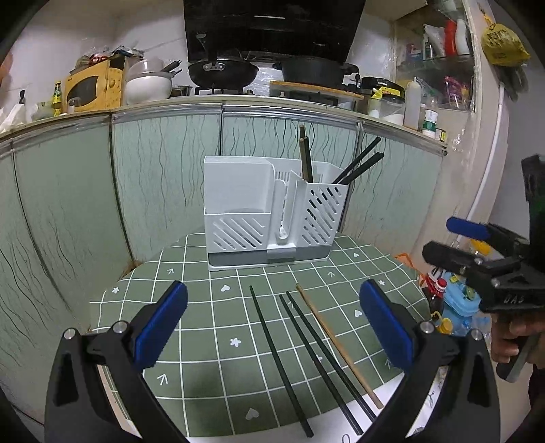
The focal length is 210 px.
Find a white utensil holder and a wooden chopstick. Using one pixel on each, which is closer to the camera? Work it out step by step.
White utensil holder: pixel (264, 216), depth ≈ 32.9 cm
Wooden chopstick: pixel (328, 331), depth ≈ 26.0 cm
Comparison: 26.0 < 32.9
Closer: wooden chopstick
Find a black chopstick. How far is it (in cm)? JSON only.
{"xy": [326, 379], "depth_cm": 19.8}
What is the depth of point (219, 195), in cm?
31.7
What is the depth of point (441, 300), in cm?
52.7
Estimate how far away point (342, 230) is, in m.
0.773
